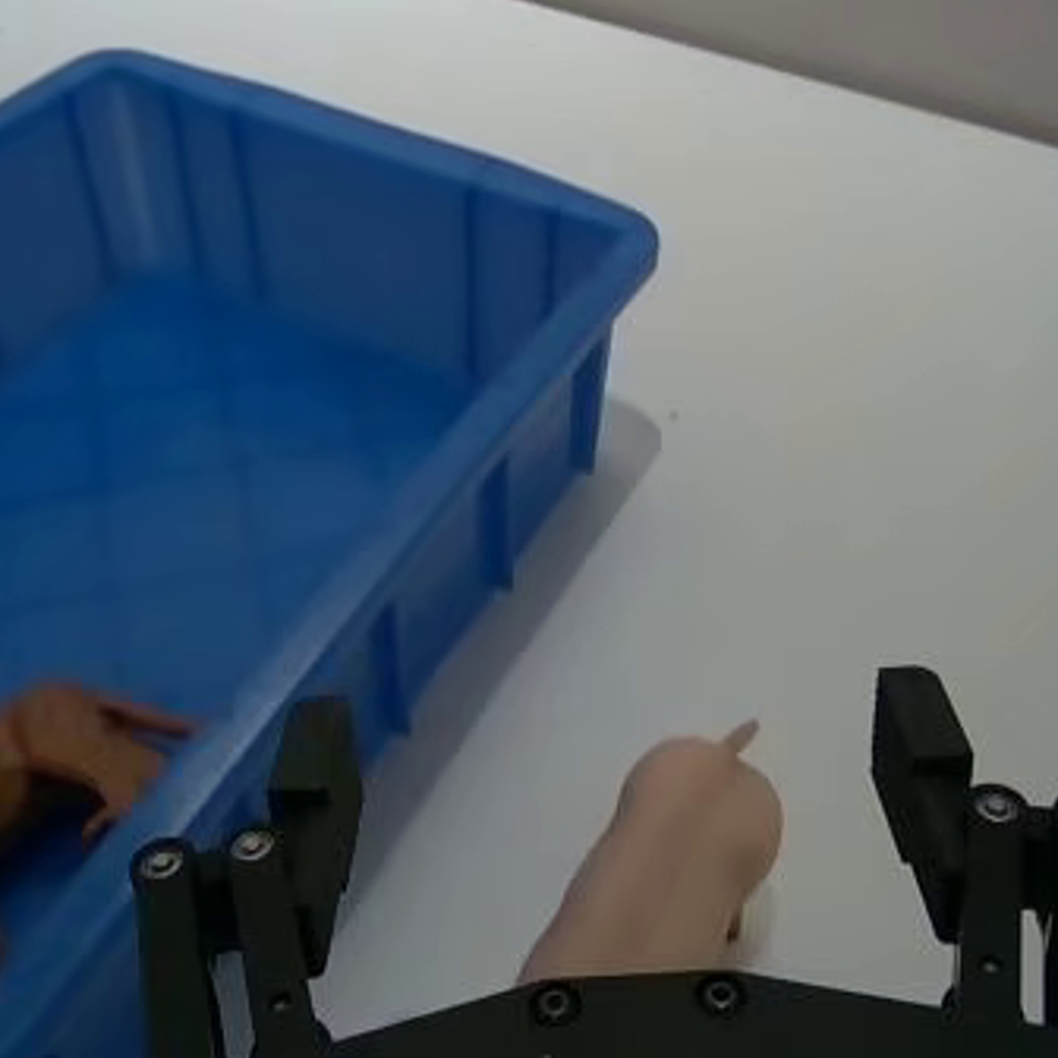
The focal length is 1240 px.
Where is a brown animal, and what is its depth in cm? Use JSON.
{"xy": [659, 889], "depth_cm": 20.4}
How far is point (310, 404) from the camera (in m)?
0.349
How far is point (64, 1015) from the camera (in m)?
0.166
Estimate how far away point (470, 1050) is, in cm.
10.7
